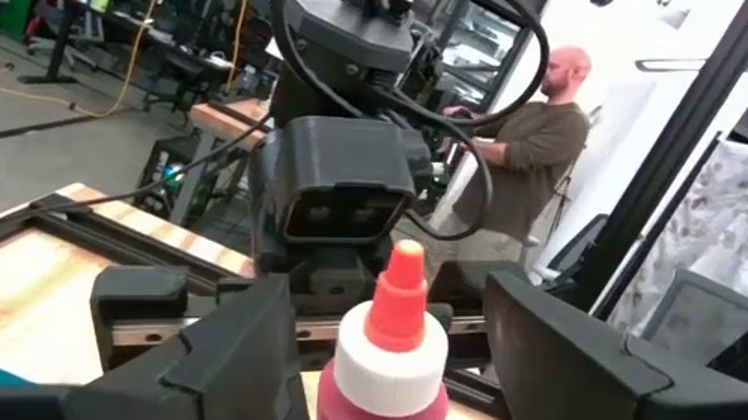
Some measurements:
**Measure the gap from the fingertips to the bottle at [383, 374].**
The gap is 1.7 centimeters.

